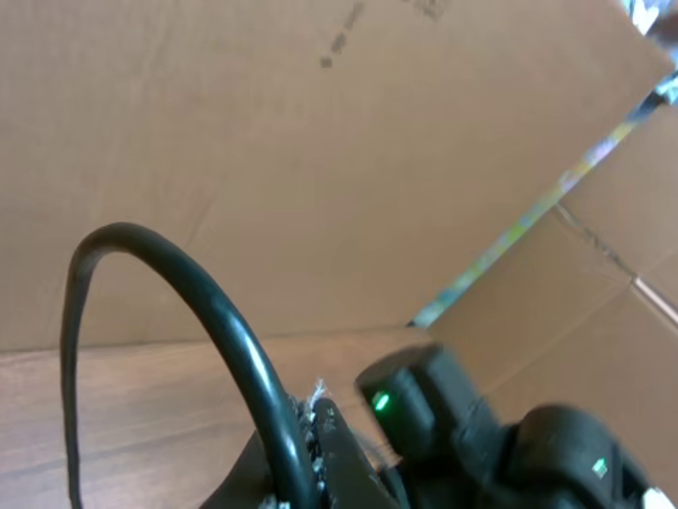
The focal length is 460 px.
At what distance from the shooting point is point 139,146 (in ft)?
1.557

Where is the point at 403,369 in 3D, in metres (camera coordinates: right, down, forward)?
(0.043, 0.078, 0.316)

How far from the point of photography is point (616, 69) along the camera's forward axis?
2.568ft

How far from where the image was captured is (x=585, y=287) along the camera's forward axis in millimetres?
962

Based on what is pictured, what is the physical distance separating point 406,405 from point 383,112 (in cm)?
41.5

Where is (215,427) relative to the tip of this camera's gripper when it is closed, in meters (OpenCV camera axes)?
(-0.183, 0.232, 0.597)

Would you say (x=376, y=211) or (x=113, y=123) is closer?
(x=113, y=123)

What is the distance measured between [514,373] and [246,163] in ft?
2.636

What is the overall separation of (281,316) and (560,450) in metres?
0.641

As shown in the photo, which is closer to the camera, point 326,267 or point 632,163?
point 326,267

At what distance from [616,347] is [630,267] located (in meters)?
0.154

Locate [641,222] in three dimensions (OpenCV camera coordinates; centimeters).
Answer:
(57.0, -6.0, 89.9)

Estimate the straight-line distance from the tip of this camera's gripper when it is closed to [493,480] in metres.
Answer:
0.234

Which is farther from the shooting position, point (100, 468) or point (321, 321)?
point (321, 321)

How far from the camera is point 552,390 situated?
99.4 centimetres

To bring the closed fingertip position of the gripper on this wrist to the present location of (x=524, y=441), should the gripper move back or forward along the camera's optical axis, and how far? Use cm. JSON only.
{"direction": "forward", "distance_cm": 19.8}

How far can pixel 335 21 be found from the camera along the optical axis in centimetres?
48.1

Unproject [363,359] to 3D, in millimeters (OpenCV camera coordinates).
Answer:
(52, 228, 1004)

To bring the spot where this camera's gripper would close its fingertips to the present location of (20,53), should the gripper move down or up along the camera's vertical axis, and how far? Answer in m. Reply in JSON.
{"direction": "up", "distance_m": 0.201}

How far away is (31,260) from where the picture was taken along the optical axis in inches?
20.18

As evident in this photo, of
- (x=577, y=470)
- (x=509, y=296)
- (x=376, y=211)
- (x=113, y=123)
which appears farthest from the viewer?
(x=509, y=296)

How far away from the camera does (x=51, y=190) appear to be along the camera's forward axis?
0.462 m

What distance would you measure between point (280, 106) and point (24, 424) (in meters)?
0.505

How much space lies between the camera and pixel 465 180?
0.819m

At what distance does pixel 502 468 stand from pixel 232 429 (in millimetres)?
516

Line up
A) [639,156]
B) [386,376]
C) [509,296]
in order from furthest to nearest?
[509,296] > [639,156] > [386,376]

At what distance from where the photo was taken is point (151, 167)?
1.643 feet
